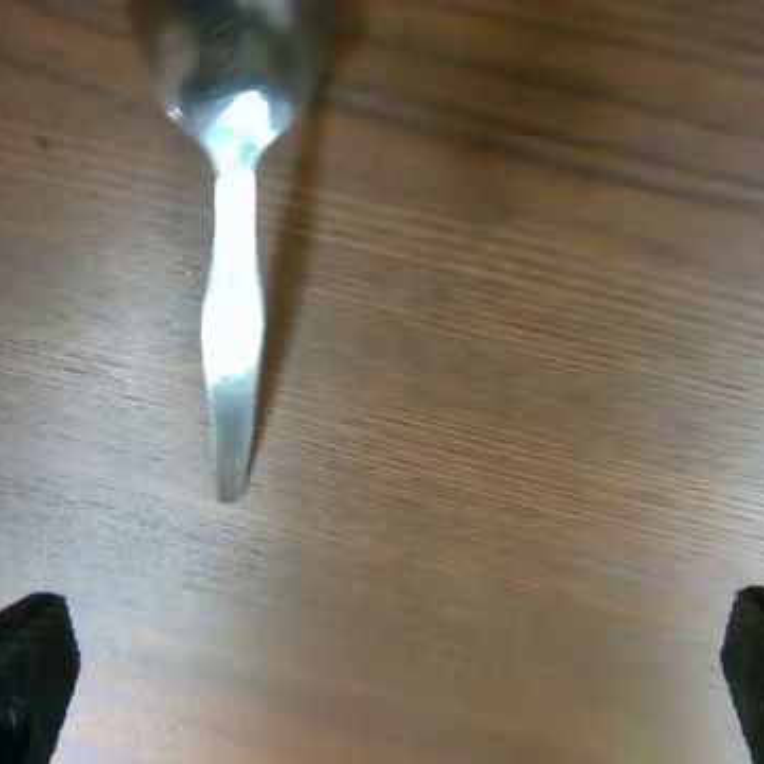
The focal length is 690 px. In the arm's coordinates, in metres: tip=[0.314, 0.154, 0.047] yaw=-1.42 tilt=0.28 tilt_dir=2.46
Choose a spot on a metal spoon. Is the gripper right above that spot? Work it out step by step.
Metal spoon: pixel (236, 51)
Spot straight below the gripper: (461, 382)
Offset right in the image ≈ -0.036 m
Offset up in the image ≈ 0.063 m
Image right, in the arm's axes = (cos(yaw), sin(yaw)) = (cos(-1.42), sin(-1.42)) = (0.150, -0.989)
Image up, in the arm's axes = (-sin(yaw), cos(yaw)) = (0.989, 0.150)
Move = offset right × image right + offset up × image up = -0.036 × (0.150, -0.989) + 0.063 × (0.989, 0.150) = (0.057, 0.045) m
Target = tip + move = (0.314, 0.154) + (0.057, 0.045) = (0.371, 0.199) m
Length of the move = √(0.057² + 0.045²) = 0.073 m
Lined up (within 0.02 m)? 0.073 ≥ 0.02, so no
